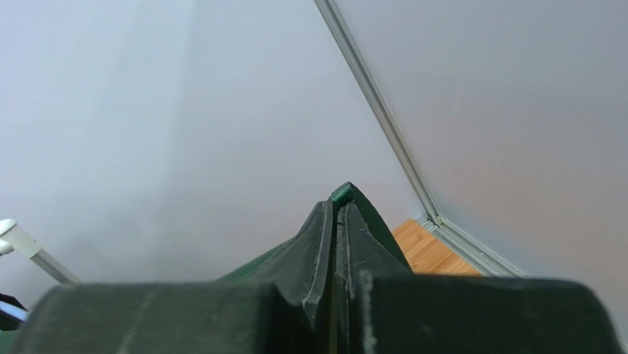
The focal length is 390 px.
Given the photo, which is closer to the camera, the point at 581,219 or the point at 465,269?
the point at 581,219

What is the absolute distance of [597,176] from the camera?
16.21 inches

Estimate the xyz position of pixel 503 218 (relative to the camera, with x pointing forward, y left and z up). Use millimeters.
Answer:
(687, -339, -74)

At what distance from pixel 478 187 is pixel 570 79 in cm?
36.5

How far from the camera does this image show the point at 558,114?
0.407 meters

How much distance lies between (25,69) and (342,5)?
1.898 ft

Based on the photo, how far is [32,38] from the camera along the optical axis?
683 mm

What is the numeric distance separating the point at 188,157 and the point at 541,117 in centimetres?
64.9

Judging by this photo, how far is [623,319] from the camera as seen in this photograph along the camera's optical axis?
21.28 inches

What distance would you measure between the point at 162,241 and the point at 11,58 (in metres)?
0.429

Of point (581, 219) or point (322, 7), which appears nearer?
point (581, 219)

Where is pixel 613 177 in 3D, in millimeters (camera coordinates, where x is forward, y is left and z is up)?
(391, -313, -1)

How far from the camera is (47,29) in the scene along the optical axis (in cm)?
68.5

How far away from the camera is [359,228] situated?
0.111 metres

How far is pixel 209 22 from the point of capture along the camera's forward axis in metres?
0.753

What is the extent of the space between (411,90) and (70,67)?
2.018 feet

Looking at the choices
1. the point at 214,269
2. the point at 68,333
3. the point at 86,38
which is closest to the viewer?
the point at 68,333

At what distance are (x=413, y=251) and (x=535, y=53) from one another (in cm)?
59.7

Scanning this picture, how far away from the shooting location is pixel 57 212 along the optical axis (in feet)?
2.577

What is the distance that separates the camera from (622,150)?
35.8 cm

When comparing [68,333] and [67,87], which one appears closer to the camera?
[68,333]

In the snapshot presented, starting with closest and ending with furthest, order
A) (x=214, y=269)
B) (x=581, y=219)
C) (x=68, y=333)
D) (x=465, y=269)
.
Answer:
(x=68, y=333) < (x=581, y=219) < (x=465, y=269) < (x=214, y=269)

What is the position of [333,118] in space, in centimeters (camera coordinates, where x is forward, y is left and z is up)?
(88.8, -4.6, 13.4)
